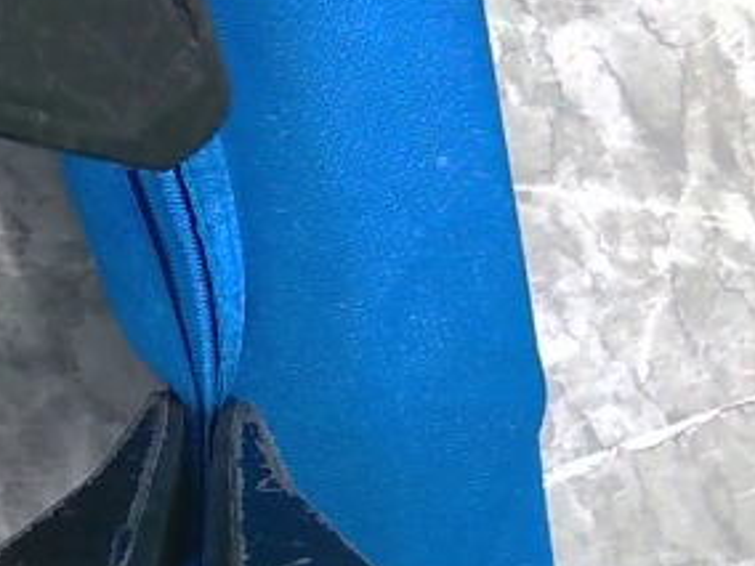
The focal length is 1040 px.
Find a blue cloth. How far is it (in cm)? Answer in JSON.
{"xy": [323, 272], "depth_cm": 17.5}
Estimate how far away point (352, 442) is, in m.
0.179
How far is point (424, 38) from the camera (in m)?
0.179
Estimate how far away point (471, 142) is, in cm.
18.2
